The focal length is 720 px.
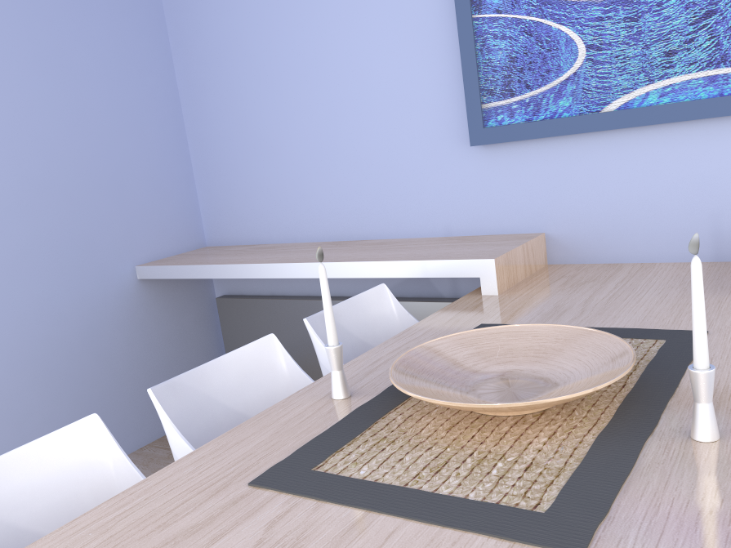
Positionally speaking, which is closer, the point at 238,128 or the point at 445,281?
the point at 445,281

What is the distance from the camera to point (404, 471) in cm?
123

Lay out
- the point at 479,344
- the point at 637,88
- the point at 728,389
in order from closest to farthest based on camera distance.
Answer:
1. the point at 728,389
2. the point at 479,344
3. the point at 637,88

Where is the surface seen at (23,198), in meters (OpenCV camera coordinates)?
(-1.39, -0.31, 2.95)

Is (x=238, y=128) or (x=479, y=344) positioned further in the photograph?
(x=238, y=128)

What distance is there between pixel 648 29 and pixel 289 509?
6.28 feet

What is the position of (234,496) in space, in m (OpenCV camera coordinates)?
(-0.22, 0.38, 1.24)

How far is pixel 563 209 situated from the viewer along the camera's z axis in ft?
8.73

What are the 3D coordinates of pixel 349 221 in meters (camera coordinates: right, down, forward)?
(-0.07, -0.23, 3.22)

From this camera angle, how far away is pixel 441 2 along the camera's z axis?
2.74m

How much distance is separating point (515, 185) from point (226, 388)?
141 centimetres

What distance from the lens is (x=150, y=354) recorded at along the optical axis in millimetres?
3463

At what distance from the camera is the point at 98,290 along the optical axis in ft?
10.6

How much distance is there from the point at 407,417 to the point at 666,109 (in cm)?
148

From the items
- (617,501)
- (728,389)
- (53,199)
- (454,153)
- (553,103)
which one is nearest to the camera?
(617,501)

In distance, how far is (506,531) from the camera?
1.01 metres

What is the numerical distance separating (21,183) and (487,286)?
1.92 m

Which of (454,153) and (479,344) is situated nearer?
(479,344)

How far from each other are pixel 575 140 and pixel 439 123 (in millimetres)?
546

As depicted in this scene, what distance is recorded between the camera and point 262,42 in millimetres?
3254

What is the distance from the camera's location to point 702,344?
3.84ft

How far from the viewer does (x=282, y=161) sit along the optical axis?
11.0 feet

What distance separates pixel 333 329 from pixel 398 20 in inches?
66.5
